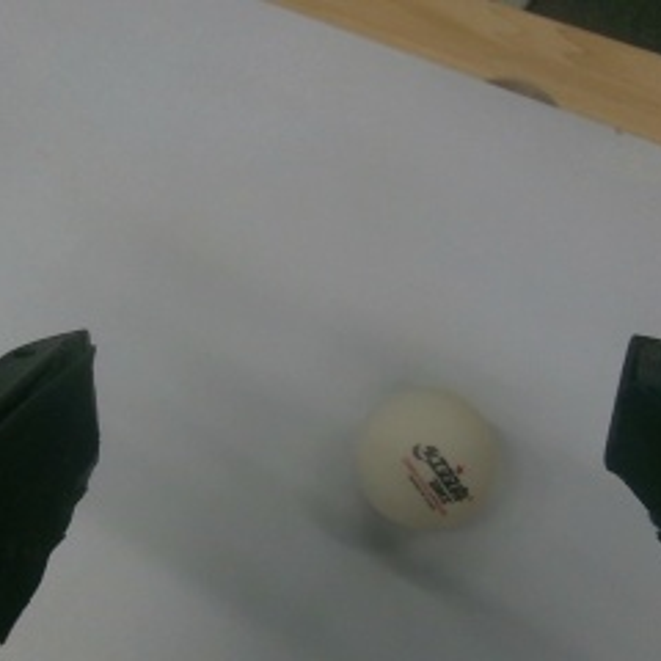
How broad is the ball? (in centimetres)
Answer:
3.6 centimeters
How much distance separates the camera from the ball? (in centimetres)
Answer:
15.8 centimeters
